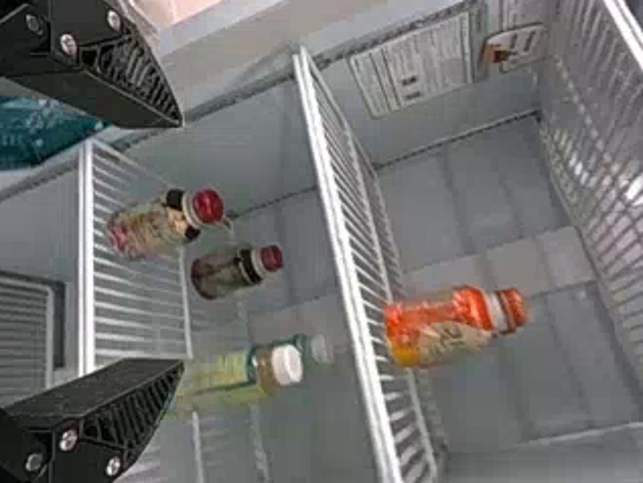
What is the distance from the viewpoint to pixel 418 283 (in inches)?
27.39

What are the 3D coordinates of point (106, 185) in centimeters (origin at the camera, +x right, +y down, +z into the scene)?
(-26.5, -6.9, 55.1)

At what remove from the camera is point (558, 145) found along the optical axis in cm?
62.1

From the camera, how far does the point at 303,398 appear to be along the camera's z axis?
732 millimetres

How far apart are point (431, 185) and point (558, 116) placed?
218 millimetres

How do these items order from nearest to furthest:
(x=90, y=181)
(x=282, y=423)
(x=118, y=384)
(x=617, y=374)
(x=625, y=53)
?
(x=118, y=384)
(x=625, y=53)
(x=90, y=181)
(x=617, y=374)
(x=282, y=423)

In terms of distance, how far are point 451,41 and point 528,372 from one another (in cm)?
46.9

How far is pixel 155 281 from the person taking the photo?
0.59m

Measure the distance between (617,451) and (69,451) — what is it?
526 mm

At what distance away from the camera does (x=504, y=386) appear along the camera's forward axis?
638 mm

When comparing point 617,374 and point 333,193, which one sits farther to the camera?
point 617,374

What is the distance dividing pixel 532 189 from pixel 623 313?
22.4cm

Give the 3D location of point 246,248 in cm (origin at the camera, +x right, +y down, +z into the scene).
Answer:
(-10.8, 1.0, 64.0)

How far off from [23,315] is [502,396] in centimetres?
89.6

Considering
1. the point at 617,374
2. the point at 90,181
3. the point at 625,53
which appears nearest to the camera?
the point at 625,53

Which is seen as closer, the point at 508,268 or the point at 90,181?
the point at 90,181

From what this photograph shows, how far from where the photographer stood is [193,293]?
659 millimetres

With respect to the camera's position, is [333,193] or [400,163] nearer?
[333,193]

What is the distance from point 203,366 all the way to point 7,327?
23.33 inches

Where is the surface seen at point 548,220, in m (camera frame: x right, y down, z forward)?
(0.353, -0.033, 0.670)

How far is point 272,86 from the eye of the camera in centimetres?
52.9

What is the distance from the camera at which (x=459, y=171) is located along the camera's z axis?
72.6 centimetres

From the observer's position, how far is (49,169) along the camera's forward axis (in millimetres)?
586
